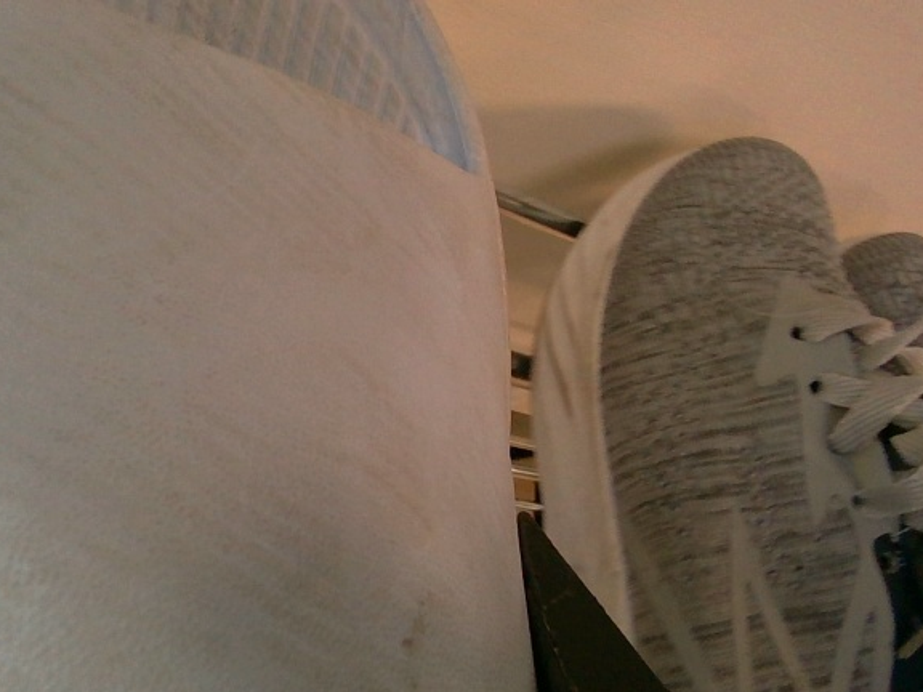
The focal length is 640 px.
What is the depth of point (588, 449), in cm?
17.0
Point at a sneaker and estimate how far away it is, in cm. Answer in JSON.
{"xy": [717, 396], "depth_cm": 16.0}
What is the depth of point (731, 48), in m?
0.201
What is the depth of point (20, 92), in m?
0.072
